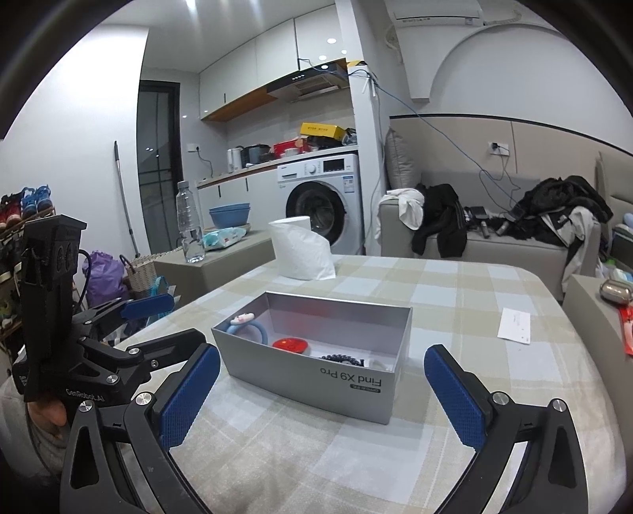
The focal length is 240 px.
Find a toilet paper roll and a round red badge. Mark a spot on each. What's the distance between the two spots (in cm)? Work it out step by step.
Toilet paper roll: at (302, 249), depth ≈ 50.5 cm
Round red badge: at (290, 343), depth ≈ 27.4 cm
Gap across the image ≈ 13.3 cm
Depth gap = 50.5 − 27.4 = 23.1 cm
Straight-line distance = √(gap across the image² + depth gap²) = √(13.3² + 23.1²) = 26.7 cm
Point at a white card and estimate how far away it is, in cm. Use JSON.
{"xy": [514, 324], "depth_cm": 25.6}
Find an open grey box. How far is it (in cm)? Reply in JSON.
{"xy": [316, 379], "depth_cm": 17.8}
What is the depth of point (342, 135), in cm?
145.9
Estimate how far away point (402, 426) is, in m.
0.16
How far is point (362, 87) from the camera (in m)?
1.15
